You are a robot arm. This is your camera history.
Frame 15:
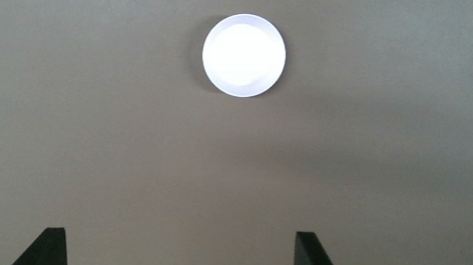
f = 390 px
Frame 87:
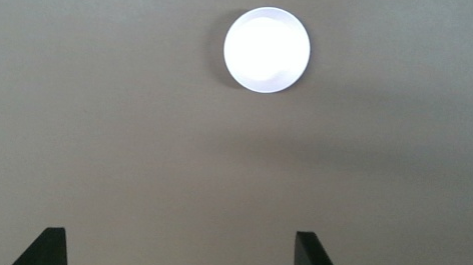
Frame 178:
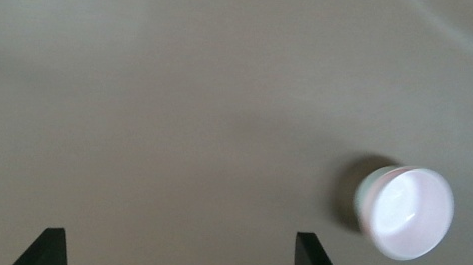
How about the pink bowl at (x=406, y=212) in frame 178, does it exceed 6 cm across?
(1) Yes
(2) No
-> 1
